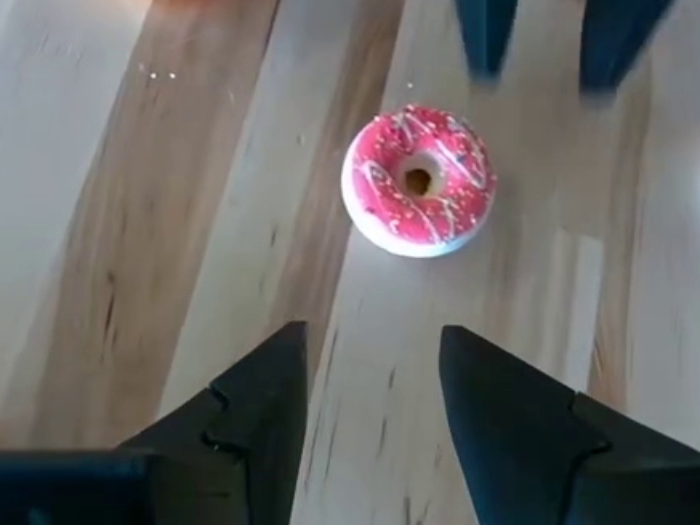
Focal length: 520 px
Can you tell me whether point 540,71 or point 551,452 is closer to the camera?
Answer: point 551,452
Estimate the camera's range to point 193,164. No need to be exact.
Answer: 18 centimeters
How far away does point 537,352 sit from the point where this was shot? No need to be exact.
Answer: 18 centimeters
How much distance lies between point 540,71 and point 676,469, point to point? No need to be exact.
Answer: 19 centimeters
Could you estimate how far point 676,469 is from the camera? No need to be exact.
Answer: 5 centimeters
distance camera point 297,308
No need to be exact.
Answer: 17 centimeters
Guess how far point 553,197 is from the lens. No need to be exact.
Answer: 19 centimeters
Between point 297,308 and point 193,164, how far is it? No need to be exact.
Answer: 6 centimeters
